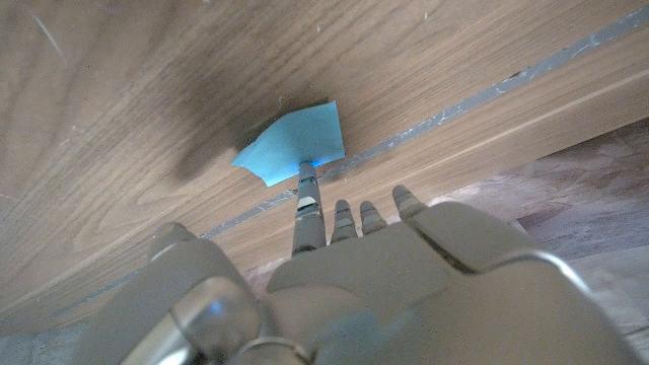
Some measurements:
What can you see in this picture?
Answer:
A robotic hand, a piece of blue paper, and a wood-grain surface with a grey strip running across it.
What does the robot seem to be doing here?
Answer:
It seems to be touching or pressing a piece of blue paper with one extended finger.
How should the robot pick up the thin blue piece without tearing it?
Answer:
Pinch an edge gently and lift slowly.
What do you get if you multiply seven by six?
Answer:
Forty-two.
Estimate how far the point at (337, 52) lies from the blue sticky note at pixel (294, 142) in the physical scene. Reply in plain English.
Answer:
Around 66mm, point to point.
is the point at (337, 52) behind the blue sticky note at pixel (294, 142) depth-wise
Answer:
nope
